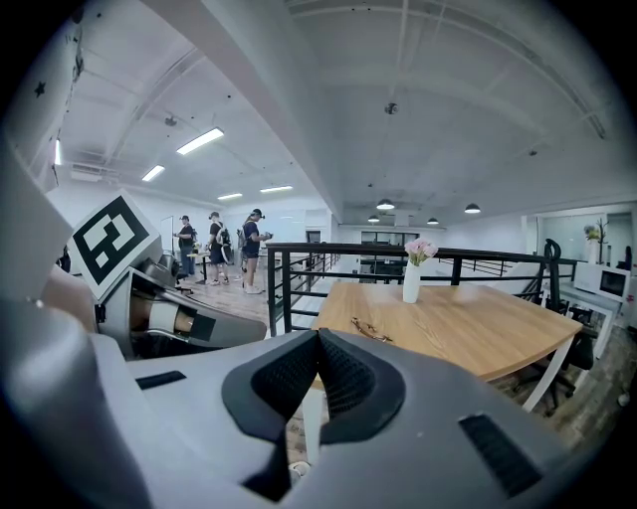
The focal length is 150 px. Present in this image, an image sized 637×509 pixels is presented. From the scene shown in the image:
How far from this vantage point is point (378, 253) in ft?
3.392

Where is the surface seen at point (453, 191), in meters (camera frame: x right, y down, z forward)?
(4.519, -2.183, 3.878)

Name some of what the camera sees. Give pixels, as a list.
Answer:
- glasses (370, 328)

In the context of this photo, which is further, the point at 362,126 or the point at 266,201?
the point at 266,201

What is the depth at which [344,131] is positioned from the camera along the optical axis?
7.903 ft

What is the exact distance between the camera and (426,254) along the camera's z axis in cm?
53.8

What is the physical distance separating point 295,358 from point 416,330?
488 mm

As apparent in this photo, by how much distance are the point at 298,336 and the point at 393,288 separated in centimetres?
89.8

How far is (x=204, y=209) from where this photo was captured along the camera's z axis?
4.919 m

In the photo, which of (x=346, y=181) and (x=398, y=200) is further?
(x=398, y=200)

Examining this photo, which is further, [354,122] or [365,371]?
[354,122]

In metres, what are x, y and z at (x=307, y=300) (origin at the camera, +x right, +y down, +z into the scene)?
(-0.196, 0.688, 2.229)

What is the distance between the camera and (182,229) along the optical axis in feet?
10.647

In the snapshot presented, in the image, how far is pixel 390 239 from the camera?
20.276 feet

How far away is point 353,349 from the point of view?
0.077 m

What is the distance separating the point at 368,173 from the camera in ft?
12.744

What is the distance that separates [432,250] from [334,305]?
0.469m

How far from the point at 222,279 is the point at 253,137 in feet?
11.491
